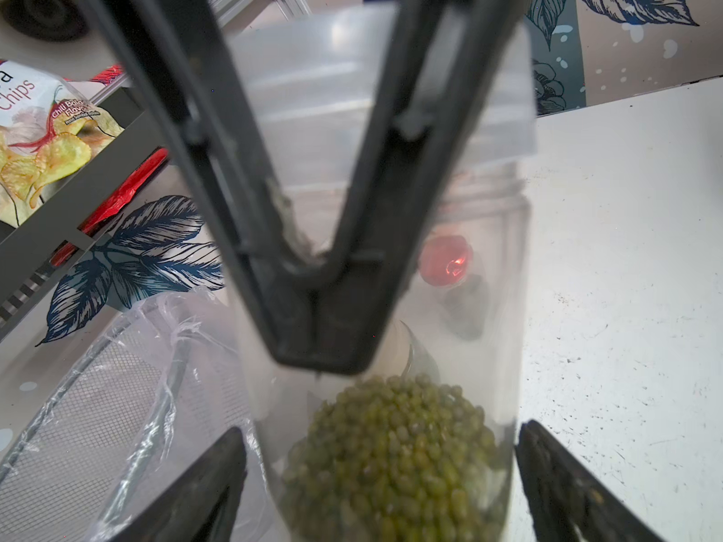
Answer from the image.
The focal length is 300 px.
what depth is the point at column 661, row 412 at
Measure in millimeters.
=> 255 millimeters
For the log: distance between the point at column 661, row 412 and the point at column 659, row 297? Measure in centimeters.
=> 11.0 centimeters
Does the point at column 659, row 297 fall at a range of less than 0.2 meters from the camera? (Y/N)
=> N
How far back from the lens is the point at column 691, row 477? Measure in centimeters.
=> 22.8 centimeters
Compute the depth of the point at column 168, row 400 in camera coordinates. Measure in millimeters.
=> 189 millimeters
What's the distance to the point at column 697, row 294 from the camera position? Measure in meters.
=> 0.283 meters
